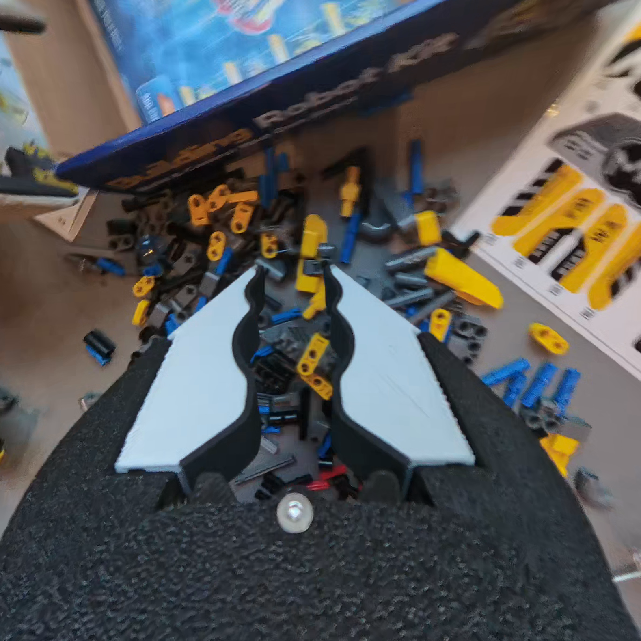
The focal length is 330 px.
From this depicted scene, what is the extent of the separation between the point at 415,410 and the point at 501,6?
0.125 m

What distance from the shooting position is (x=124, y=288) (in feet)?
0.595

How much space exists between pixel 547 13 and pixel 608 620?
16.8 centimetres

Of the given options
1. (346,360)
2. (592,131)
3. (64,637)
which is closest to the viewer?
(64,637)

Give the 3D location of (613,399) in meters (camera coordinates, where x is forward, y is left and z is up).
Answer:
(0.173, -0.143, -0.038)

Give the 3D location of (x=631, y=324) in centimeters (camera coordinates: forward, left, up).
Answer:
(16.4, -14.4, -0.1)

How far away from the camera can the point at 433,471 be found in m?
0.065

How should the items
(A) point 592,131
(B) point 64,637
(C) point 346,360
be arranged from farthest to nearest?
(A) point 592,131 > (C) point 346,360 > (B) point 64,637

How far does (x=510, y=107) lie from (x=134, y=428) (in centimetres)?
18.7

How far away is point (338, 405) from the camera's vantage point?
76 mm

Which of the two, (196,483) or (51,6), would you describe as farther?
(51,6)

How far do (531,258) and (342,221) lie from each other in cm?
9.0

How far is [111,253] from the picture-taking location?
17.3 cm

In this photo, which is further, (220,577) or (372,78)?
(372,78)

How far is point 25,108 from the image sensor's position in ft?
0.521

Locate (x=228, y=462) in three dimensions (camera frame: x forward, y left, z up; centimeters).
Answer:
(7.0, 2.0, -3.0)

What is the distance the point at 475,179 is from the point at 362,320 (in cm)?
10.1

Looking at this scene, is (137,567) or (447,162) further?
(447,162)

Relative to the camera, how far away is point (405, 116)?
0.149 meters

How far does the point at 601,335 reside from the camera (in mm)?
166

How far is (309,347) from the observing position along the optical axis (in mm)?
168

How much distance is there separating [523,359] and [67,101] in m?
0.234

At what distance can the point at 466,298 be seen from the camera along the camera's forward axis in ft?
0.534
